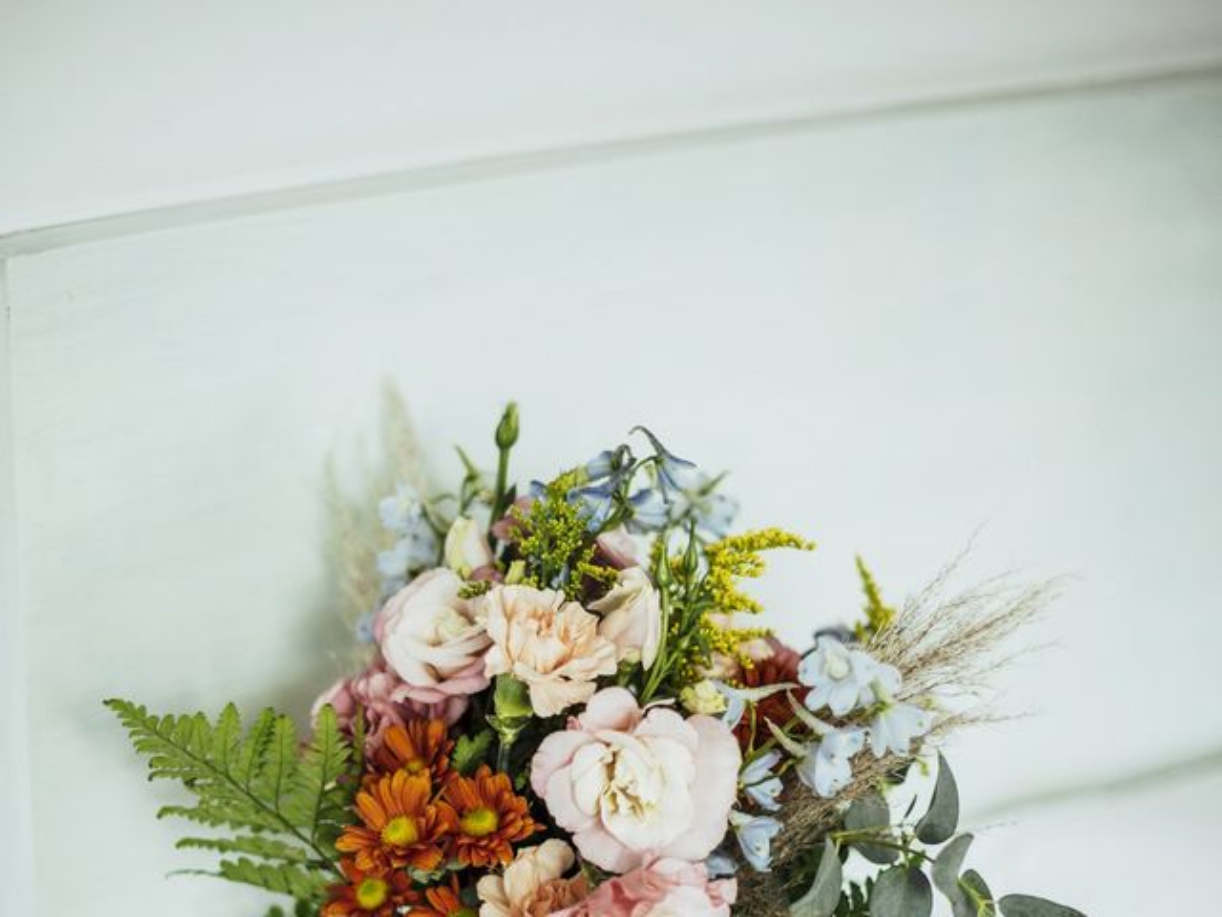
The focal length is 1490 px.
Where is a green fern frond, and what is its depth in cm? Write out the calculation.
Pixel: (254, 791)
Edges: (113, 700), (337, 853)
Size in pixels = √((337 - 113)² + (853 - 700)²) = 271 px
Real size ≈ 10.0 cm
Depth = focal length · real size / size in pixels = 1490 · 10.0 / 271 = 55.0 cm
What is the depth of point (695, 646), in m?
0.56
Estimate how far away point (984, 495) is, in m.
0.75
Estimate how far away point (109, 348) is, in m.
0.65
